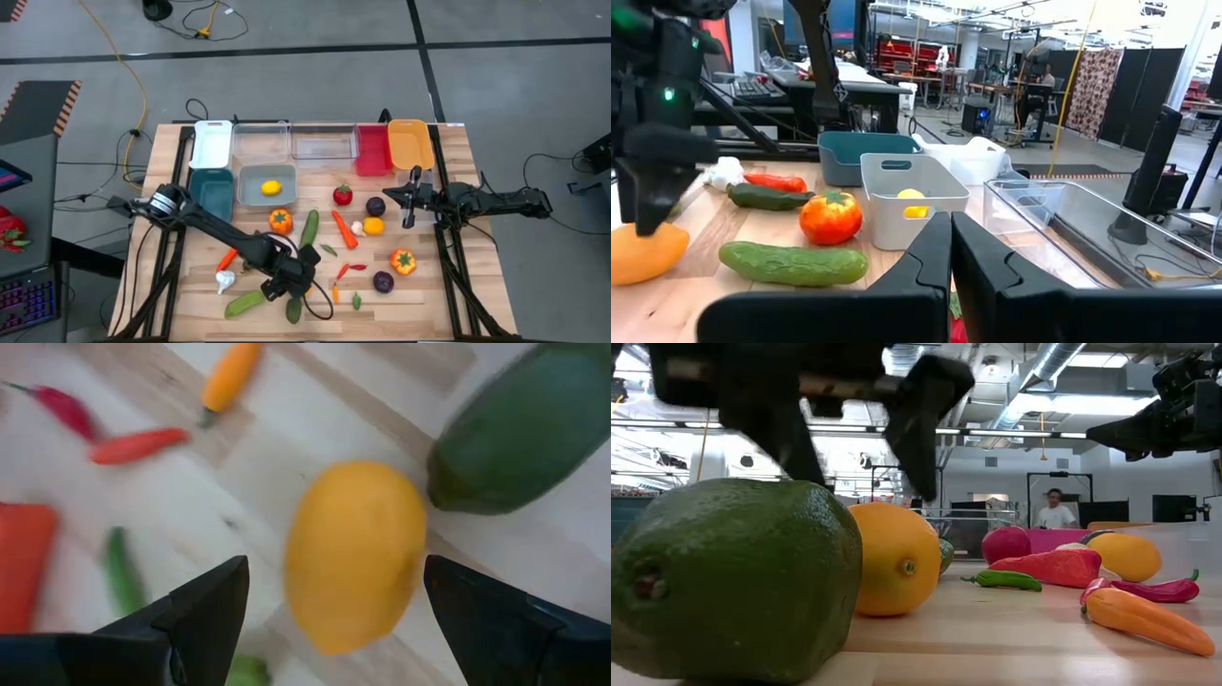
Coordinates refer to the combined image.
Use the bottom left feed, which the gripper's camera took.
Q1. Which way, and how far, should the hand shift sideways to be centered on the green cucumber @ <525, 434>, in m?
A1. I'd say 0.064 meters to the right.

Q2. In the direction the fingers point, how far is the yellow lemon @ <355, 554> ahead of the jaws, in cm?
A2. About 0.7 centimeters along the axis.

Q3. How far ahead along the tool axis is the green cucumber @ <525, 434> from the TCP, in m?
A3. That'd be 0.012 meters.

